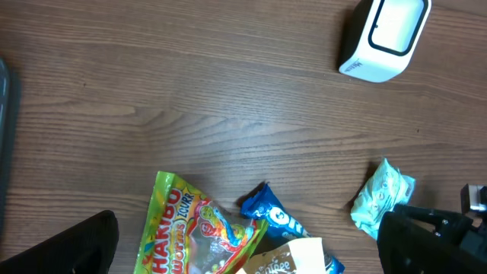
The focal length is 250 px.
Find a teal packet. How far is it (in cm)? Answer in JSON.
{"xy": [388, 189], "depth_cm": 38.6}
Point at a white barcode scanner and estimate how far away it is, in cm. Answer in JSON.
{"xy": [383, 31], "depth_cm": 35.2}
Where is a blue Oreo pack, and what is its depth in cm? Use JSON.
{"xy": [262, 206], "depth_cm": 34.9}
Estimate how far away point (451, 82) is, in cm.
45.8
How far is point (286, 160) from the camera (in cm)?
39.2
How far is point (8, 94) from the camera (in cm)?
31.6
